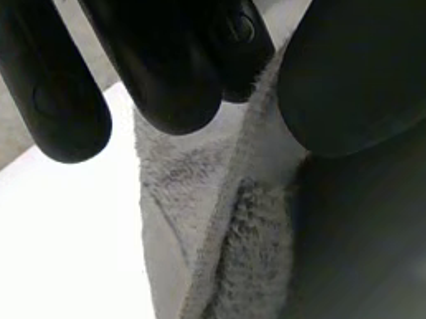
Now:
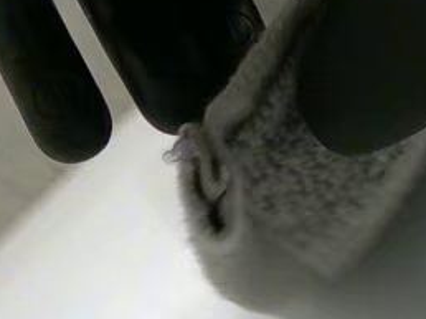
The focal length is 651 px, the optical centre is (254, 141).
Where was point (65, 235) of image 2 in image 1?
[11, 208]
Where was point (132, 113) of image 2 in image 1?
hidden
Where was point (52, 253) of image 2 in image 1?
out of view
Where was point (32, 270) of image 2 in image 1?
out of view
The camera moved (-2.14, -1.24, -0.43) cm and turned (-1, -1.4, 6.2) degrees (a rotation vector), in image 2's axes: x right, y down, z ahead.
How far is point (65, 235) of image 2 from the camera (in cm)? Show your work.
Same point in image 1: (11, 208)
Lens distortion: small
Corrected for the turn = (11, 208) rotated by (1, 1.4, -6.2) degrees = (37, 221)
Parallax in x = 37 - 65 = -28 px
Pixels from centre = 37 - 254 = -217 px
Depth = (focal length · move right - pixels from centre · move ahead) / parallax = (651 · (-2.14) - (-217) · (-0.43)) / (-28) = (-1393.14 - 93.31) / (-28) = -1486.45 / (-28) = 53.1 cm
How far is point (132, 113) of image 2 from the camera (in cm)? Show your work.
Same point in image 1: hidden, so can't triangulate
Depth by eye ≈ 67.1 cm
